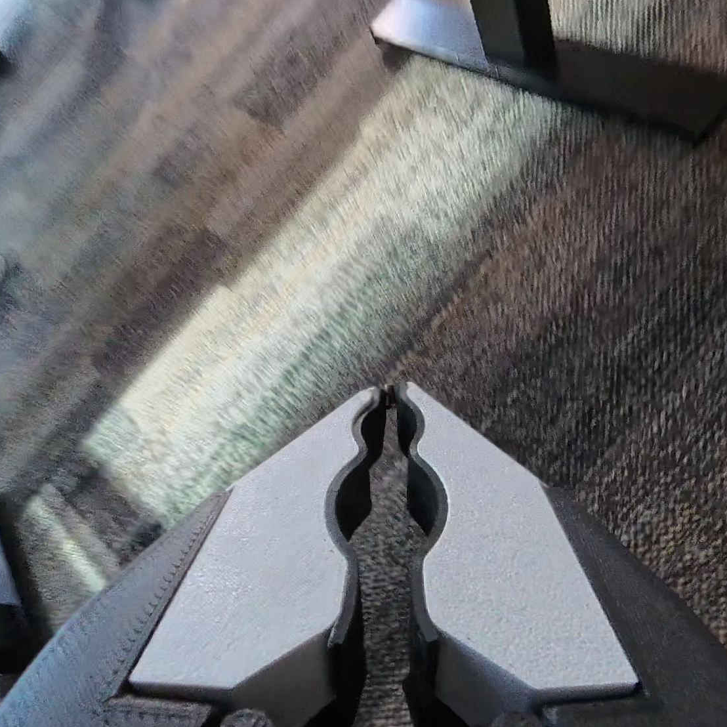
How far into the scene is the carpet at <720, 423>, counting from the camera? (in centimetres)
about 45.0 cm
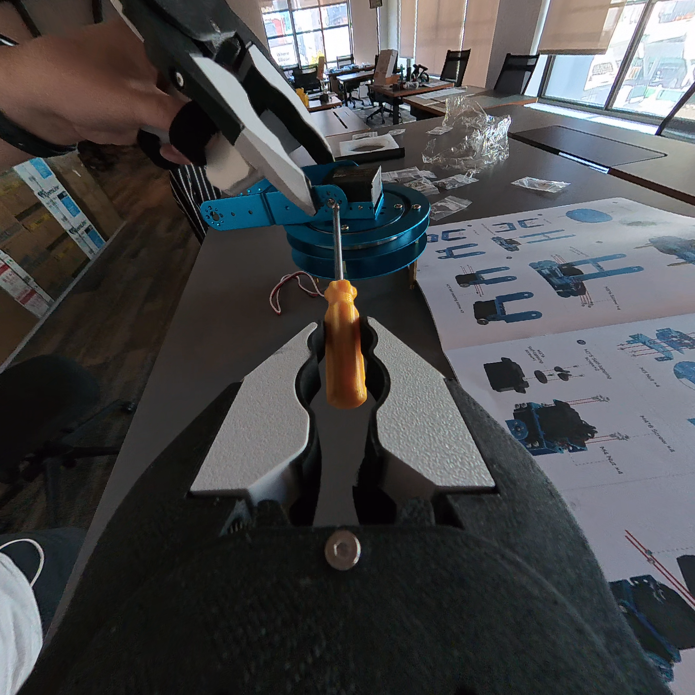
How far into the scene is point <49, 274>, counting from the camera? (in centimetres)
about 247.2 cm
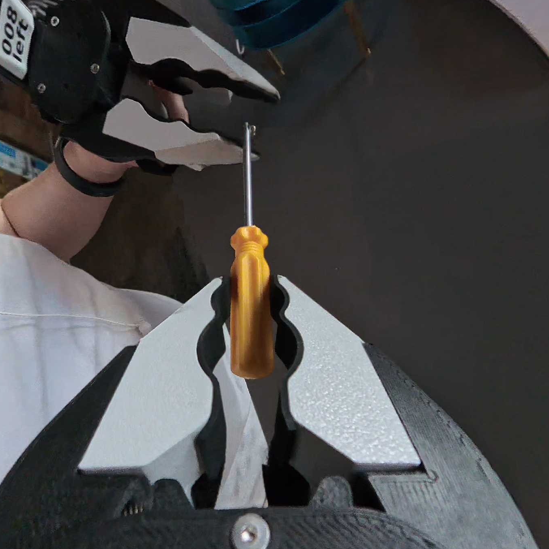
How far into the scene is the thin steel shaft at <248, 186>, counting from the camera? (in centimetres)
about 17.5 cm
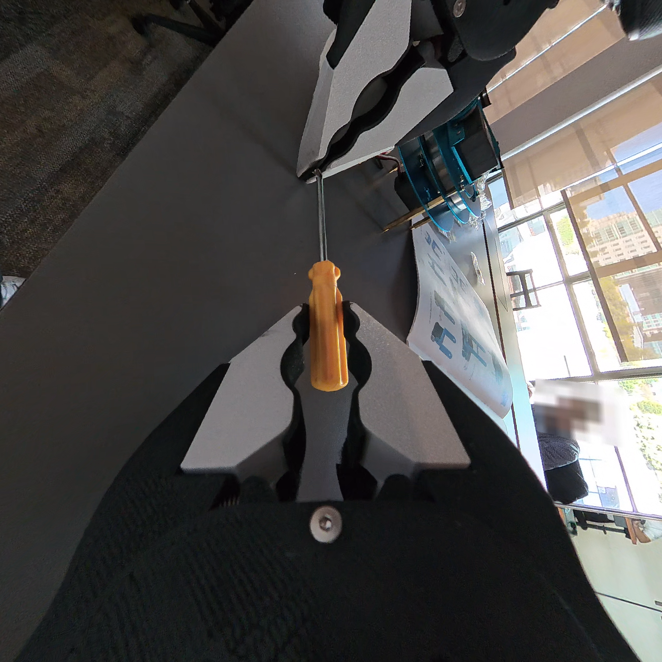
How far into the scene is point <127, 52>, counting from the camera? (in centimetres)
about 126.5 cm
